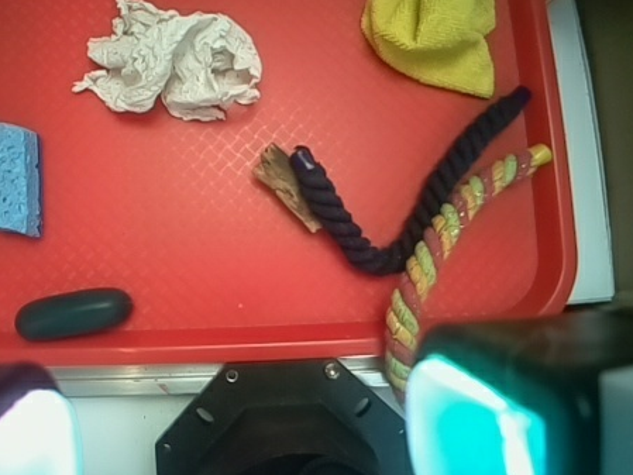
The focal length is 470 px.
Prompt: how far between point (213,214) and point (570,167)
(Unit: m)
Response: 0.247m

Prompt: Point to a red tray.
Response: (171,238)

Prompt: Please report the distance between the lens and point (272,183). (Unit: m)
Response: 0.291m

